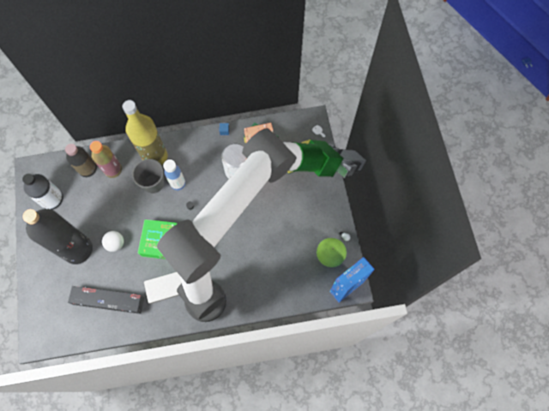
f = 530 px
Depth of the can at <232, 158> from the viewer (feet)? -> 4.8 ft
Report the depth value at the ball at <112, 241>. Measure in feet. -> 4.7 ft
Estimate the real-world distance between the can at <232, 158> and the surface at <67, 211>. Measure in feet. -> 1.7 ft
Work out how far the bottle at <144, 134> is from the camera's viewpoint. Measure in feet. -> 4.6 ft
